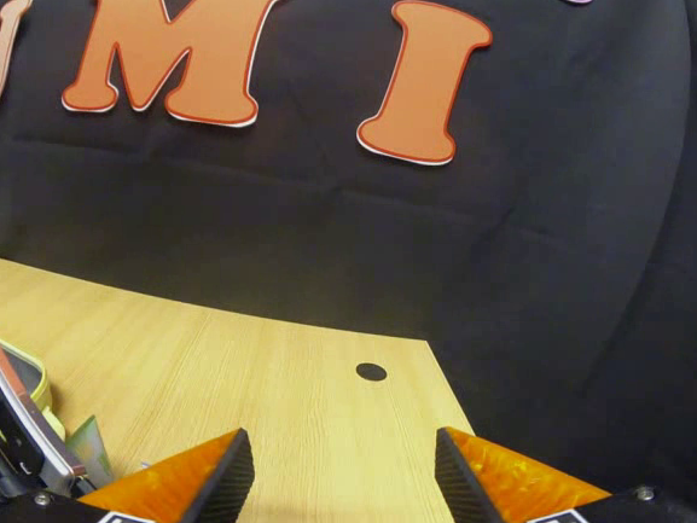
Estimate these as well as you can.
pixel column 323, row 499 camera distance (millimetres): 351
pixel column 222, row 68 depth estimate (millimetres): 500
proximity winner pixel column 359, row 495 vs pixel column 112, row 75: pixel column 359, row 495
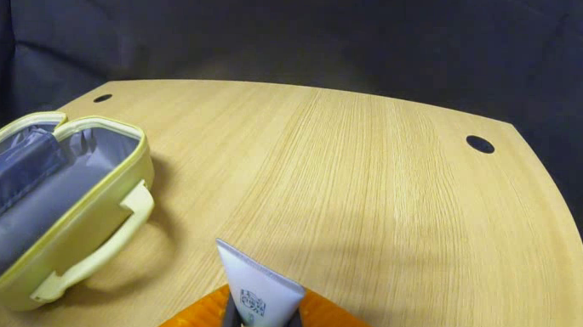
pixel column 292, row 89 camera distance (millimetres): 539
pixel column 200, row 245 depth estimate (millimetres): 240
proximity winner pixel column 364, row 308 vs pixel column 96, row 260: pixel column 96, row 260
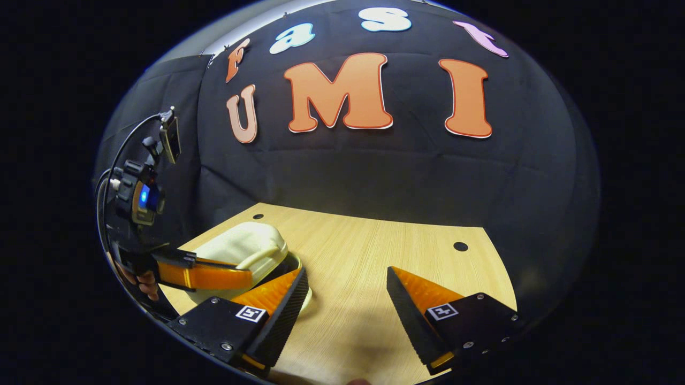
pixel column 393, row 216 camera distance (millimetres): 616
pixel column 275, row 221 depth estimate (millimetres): 668
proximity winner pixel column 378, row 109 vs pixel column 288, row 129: pixel column 378, row 109
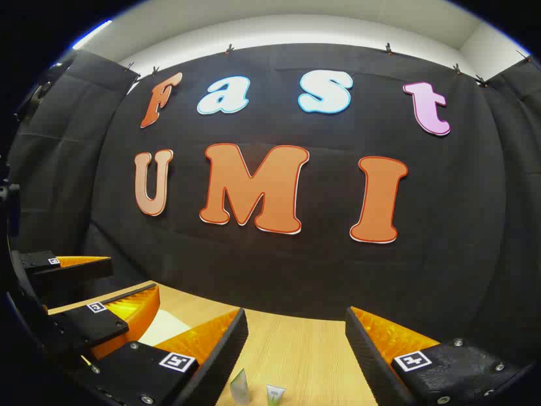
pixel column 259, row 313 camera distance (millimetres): 678
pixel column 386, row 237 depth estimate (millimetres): 576
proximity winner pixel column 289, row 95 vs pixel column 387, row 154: pixel column 387, row 154
